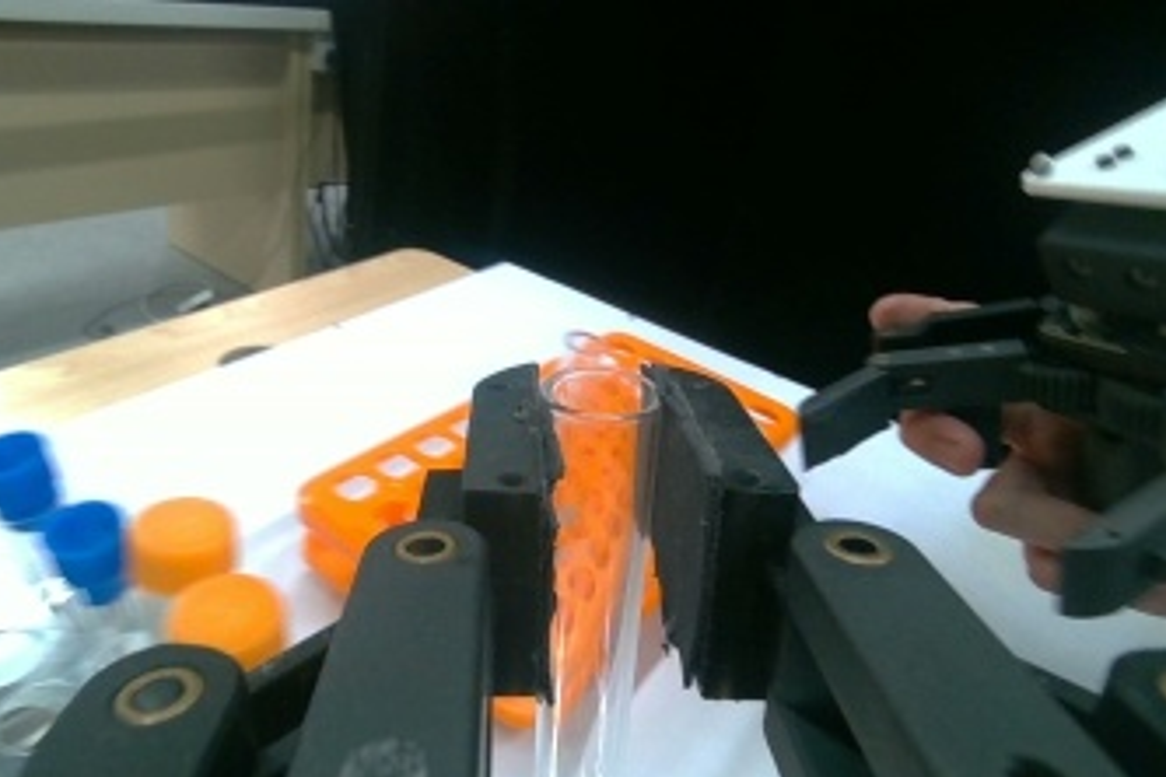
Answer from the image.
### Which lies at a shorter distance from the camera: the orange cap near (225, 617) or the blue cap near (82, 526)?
orange cap

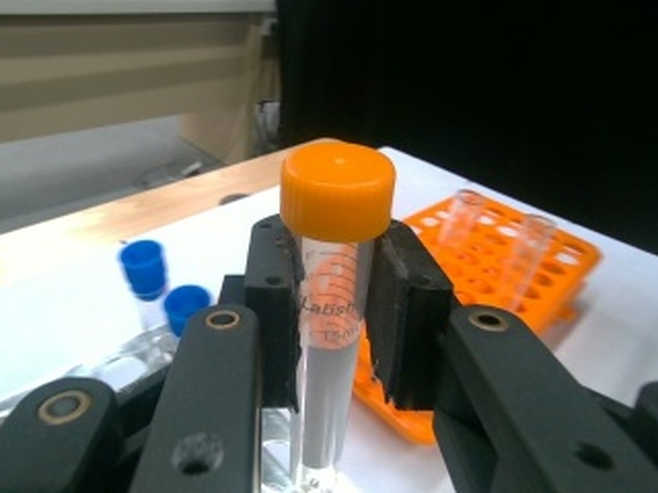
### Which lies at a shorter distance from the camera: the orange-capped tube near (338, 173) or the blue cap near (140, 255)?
orange-capped tube

